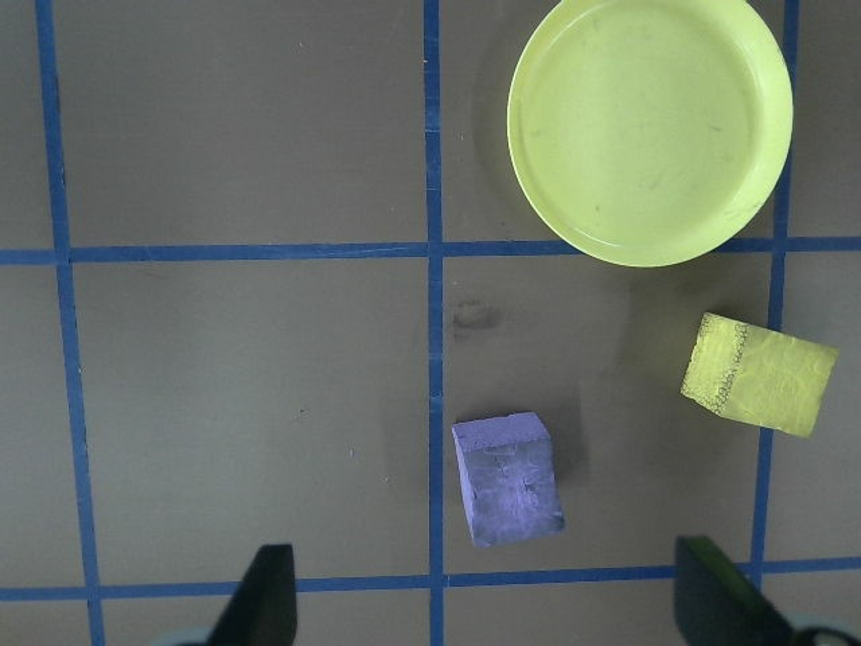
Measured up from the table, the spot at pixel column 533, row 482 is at 5.8 cm.
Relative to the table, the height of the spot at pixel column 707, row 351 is 2.1 cm.
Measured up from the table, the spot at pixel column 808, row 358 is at 5.9 cm.
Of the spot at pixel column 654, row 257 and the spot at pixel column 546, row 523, the spot at pixel column 654, row 257 is lower.
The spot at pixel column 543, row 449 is 5.8 cm above the table.
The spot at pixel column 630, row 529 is 0.0 cm above the table.
